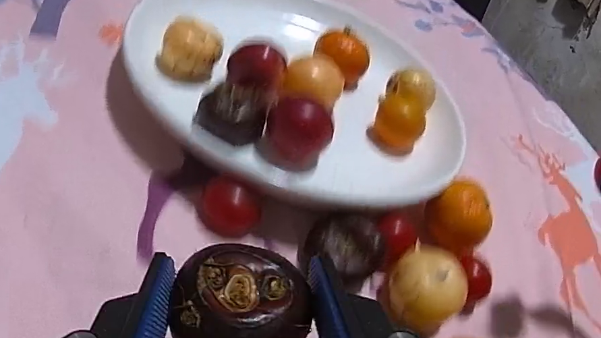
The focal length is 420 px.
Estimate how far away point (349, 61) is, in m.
0.303
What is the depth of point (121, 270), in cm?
17.9
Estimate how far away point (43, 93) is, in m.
0.244
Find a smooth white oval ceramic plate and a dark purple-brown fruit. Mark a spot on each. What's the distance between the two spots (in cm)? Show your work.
Smooth white oval ceramic plate: at (353, 173), depth ≈ 25.3 cm
Dark purple-brown fruit: at (240, 303), depth ≈ 10.4 cm
Offset across the image ≈ 7.7 cm
Depth offset = 25.3 − 10.4 = 14.9 cm
Distance = √(offset across the image² + depth offset²) = √(7.7² + 14.9²) = 16.8 cm
